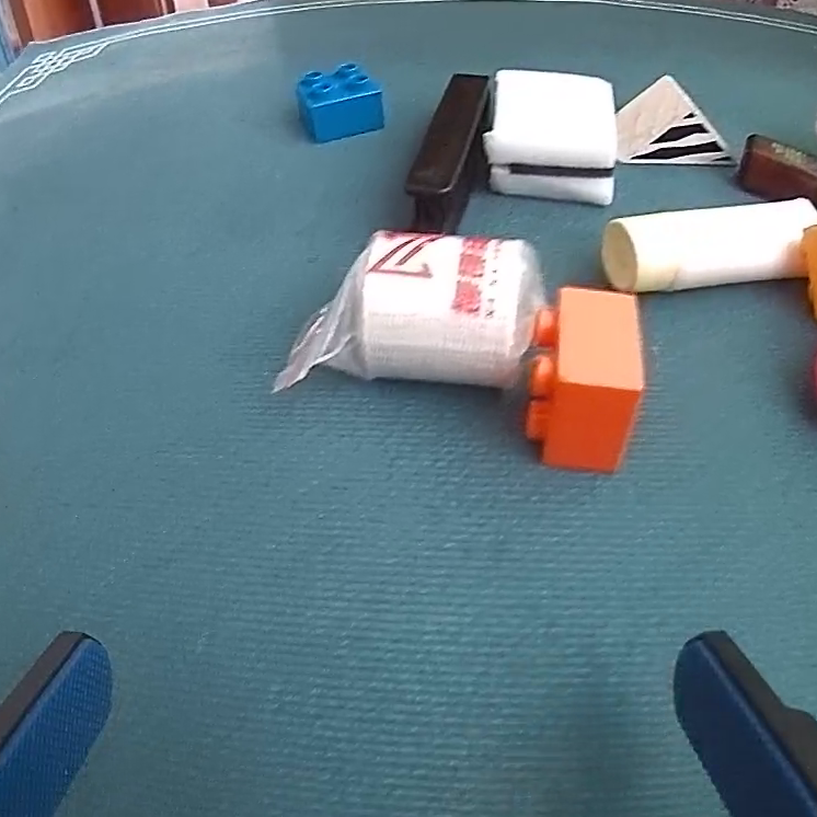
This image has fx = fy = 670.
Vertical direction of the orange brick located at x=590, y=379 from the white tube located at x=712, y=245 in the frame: down
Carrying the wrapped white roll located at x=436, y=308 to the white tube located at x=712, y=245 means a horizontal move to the right in the frame.
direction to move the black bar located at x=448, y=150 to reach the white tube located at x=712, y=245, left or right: right
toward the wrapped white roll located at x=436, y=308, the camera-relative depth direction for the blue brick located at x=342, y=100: closer
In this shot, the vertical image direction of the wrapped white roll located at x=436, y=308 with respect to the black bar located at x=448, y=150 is down.
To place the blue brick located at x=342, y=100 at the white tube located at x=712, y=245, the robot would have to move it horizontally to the right in the image.
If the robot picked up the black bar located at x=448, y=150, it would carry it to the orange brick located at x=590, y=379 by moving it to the right in the frame.
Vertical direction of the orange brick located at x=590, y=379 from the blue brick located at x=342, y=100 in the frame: down
